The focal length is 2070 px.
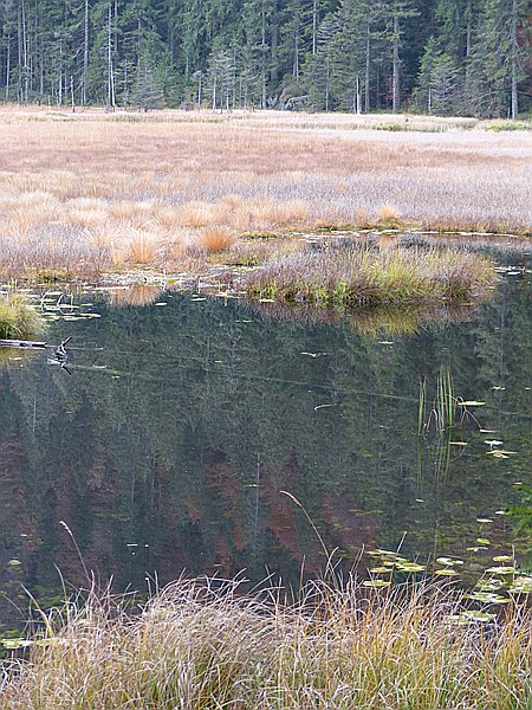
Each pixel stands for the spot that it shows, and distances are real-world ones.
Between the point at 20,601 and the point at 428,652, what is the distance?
3.30 meters

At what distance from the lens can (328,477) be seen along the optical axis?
47.6 feet

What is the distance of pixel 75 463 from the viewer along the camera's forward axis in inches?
583

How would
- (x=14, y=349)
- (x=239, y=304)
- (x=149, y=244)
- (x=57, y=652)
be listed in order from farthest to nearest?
1. (x=149, y=244)
2. (x=239, y=304)
3. (x=14, y=349)
4. (x=57, y=652)

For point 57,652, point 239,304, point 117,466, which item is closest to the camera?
point 57,652

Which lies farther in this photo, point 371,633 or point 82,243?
point 82,243

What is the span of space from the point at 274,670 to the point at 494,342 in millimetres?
15500

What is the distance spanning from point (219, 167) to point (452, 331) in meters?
32.7

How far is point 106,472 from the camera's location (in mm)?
14492

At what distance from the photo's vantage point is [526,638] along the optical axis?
854 cm

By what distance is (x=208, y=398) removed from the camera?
18.2 m

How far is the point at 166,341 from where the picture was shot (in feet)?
74.0

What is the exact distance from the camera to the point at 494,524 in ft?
41.7

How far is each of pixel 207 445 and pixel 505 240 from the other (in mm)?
22760

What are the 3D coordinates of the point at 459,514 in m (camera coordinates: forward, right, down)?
(13.08, 1.22, 1.01)

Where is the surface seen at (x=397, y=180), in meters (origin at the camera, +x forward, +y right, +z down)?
(49.50, 3.15, -4.17)

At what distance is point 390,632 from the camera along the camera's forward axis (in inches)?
319

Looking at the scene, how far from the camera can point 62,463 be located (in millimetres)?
14777

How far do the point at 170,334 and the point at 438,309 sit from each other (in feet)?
15.0

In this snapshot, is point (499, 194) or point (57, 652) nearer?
point (57, 652)

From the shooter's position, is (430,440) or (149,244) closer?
(430,440)

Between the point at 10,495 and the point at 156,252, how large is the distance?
61.8ft

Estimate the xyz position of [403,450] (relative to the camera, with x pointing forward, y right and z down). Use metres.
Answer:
(15.46, 1.03, 0.71)
